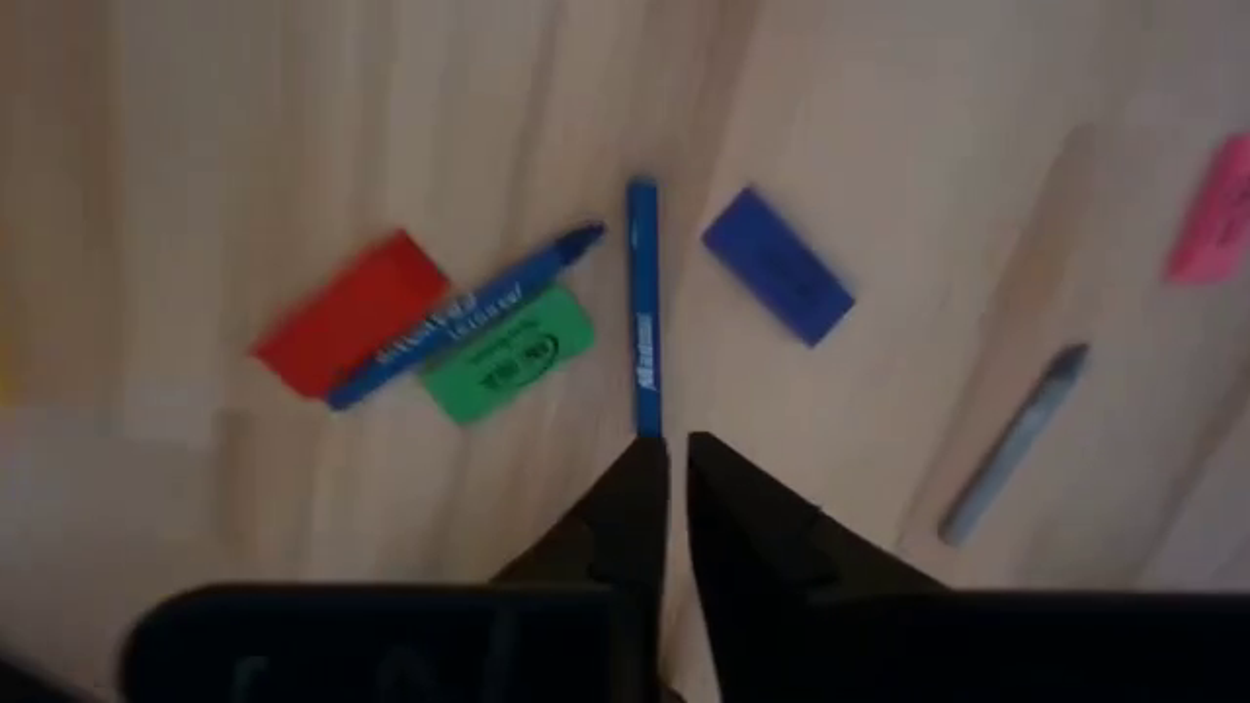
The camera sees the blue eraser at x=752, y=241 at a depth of 18.3 centimeters.
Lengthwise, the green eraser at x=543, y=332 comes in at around 4.9 centimeters.
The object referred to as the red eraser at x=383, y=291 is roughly 5.0 centimeters long.
